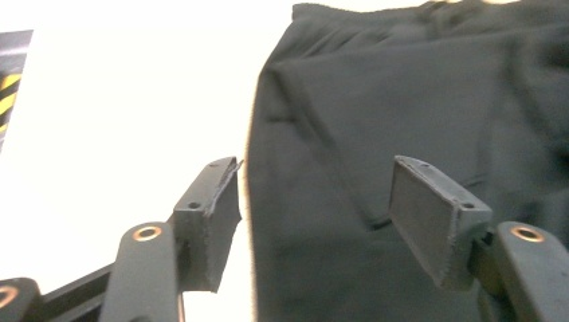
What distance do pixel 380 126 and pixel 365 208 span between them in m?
0.074

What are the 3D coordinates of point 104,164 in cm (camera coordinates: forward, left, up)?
(18.3, 11.4, -0.2)

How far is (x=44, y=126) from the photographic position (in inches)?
7.83

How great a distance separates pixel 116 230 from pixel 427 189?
156 mm

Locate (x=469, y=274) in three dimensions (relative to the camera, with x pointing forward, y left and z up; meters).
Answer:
(0.073, -0.046, -0.028)

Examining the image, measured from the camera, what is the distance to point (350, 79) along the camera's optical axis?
0.248 meters

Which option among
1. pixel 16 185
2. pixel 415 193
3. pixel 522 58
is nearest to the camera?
pixel 415 193

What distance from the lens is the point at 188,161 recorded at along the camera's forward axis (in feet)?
0.619

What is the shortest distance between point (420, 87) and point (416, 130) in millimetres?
48

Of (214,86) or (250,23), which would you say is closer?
(214,86)

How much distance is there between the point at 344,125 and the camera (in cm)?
22.1

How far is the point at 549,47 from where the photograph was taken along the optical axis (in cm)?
29.2

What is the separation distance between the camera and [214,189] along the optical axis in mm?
80

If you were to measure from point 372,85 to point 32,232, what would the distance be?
0.250 m

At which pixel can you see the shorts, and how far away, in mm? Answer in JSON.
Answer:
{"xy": [404, 87], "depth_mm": 250}

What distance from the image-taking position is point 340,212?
182 millimetres

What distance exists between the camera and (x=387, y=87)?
247mm

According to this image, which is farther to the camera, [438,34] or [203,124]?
[438,34]
